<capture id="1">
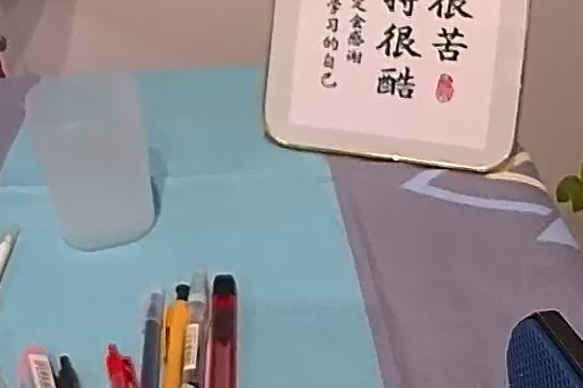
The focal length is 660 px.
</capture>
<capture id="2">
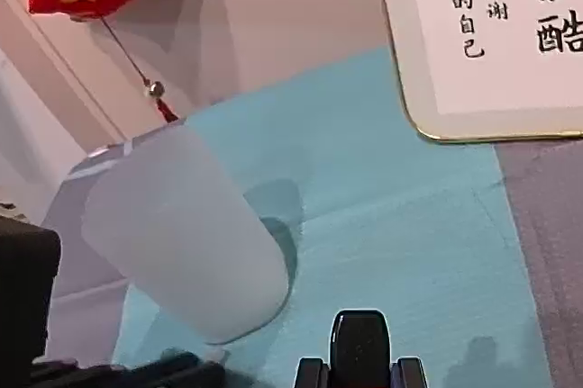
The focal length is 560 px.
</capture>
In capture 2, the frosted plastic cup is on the left.
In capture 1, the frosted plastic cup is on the left.
